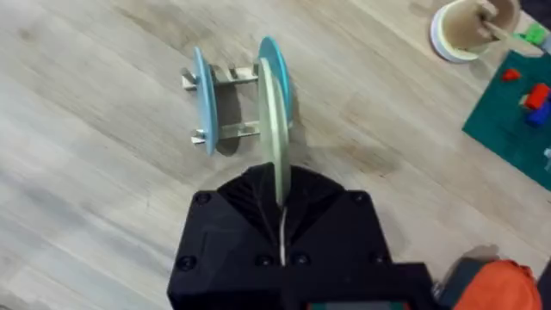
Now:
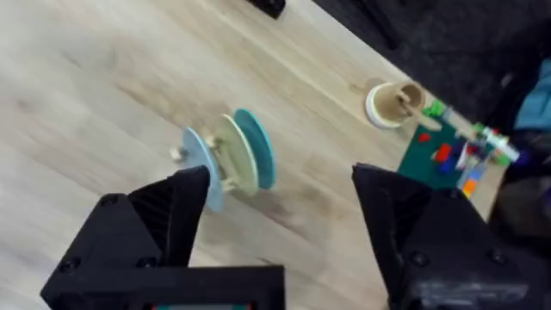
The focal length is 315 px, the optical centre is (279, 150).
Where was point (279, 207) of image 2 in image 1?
[308, 157]
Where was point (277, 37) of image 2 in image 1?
out of view
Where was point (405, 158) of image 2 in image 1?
[481, 103]
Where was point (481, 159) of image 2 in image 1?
out of view
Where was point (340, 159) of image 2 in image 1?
[391, 103]
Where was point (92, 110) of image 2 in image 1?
[95, 40]
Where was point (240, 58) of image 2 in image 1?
out of view
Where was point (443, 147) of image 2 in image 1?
[538, 89]
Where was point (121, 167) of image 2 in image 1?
[129, 105]
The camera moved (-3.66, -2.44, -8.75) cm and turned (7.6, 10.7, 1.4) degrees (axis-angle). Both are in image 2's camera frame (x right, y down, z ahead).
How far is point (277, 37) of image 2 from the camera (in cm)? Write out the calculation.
In image 1: out of view, so can't triangulate
Depth ≈ 52.7 cm
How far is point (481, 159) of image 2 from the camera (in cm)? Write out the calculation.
In image 1: out of view, so can't triangulate
Depth ≈ 52.7 cm
